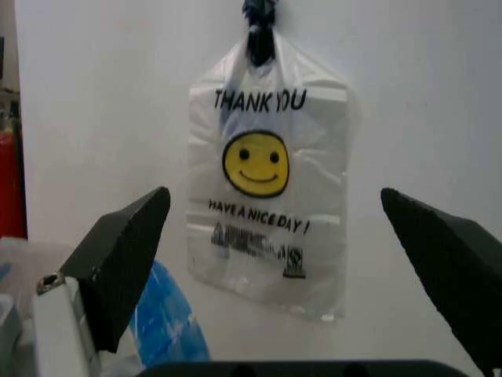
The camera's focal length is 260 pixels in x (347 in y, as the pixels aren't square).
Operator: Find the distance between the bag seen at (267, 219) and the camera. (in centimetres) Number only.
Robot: 44.0
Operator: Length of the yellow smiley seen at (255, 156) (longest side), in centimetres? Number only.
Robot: 12.0
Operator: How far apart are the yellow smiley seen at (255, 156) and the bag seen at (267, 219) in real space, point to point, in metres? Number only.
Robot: 0.084
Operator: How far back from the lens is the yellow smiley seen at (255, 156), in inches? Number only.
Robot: 17.5
